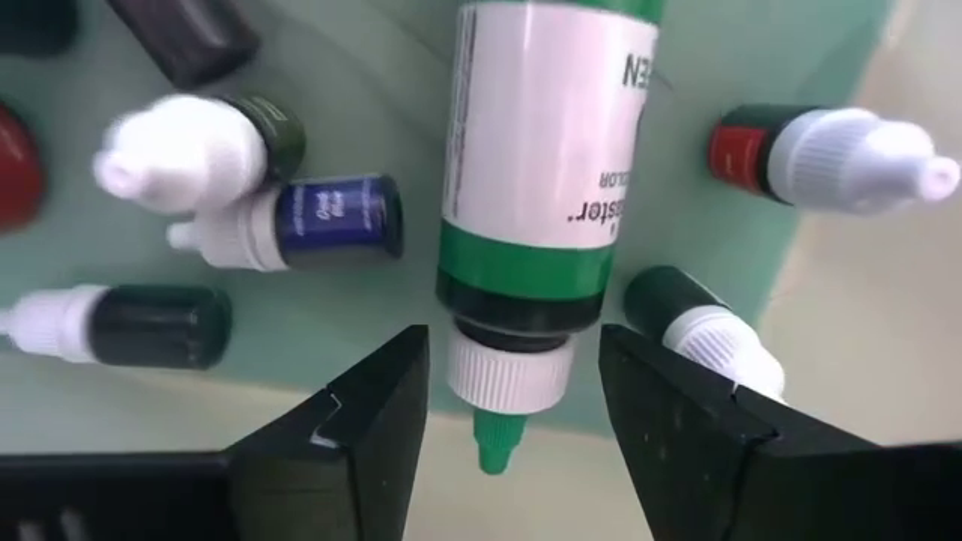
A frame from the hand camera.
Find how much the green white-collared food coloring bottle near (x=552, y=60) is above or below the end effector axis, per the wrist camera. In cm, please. Up: 5.9 cm
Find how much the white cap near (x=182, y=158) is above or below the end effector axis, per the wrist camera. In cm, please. Up: 4.6 cm
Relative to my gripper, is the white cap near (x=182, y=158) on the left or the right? Left
